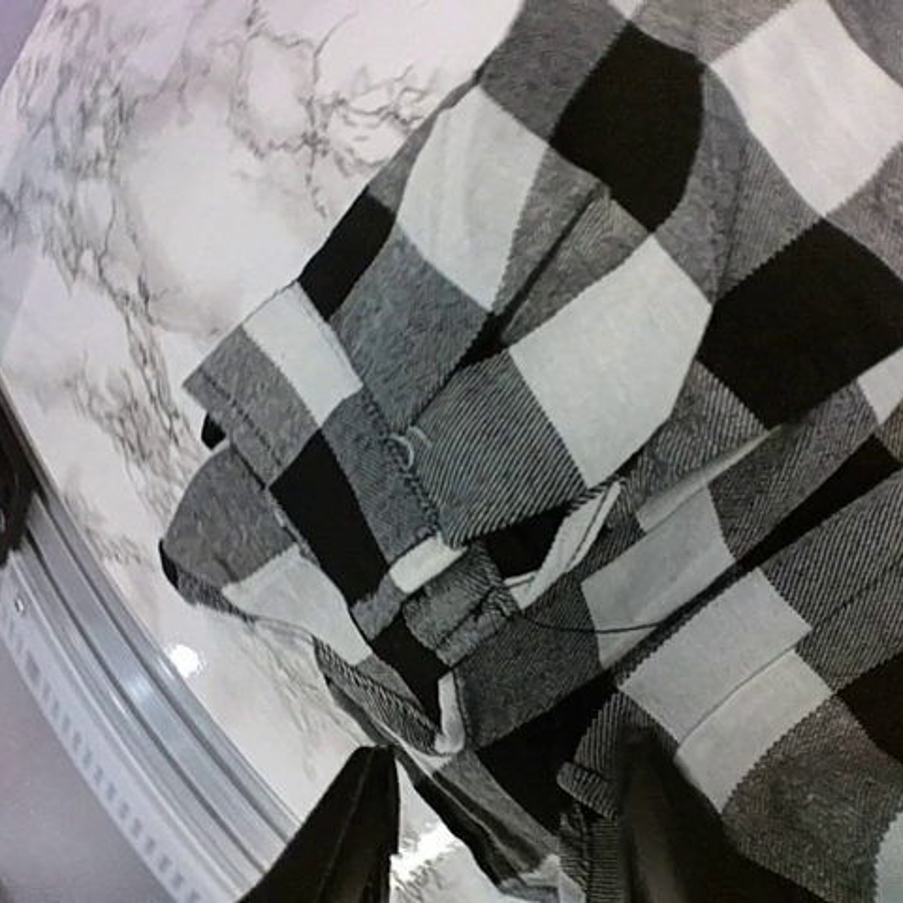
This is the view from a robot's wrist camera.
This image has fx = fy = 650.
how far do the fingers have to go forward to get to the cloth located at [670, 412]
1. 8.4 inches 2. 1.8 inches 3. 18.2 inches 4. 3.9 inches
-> 2. 1.8 inches
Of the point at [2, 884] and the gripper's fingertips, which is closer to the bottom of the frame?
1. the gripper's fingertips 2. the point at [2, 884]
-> 2. the point at [2, 884]
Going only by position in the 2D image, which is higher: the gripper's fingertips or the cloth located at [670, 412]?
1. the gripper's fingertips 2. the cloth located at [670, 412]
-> 2. the cloth located at [670, 412]
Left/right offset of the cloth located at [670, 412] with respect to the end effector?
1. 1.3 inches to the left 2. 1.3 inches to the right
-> 2. 1.3 inches to the right
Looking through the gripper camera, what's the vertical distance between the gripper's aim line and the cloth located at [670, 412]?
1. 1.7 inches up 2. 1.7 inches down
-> 1. 1.7 inches up
